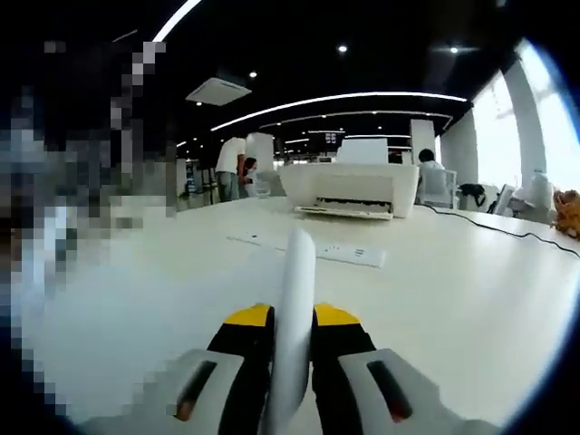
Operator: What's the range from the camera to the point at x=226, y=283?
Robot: It's about 20.7 cm away.
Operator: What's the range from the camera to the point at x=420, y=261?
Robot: It's about 22.6 cm away.
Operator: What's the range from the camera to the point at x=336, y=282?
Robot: It's about 20.4 cm away.
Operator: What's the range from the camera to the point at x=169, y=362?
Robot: It's about 8.7 cm away.
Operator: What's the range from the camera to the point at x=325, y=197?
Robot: It's about 59.6 cm away.
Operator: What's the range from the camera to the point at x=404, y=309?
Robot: It's about 14.0 cm away.
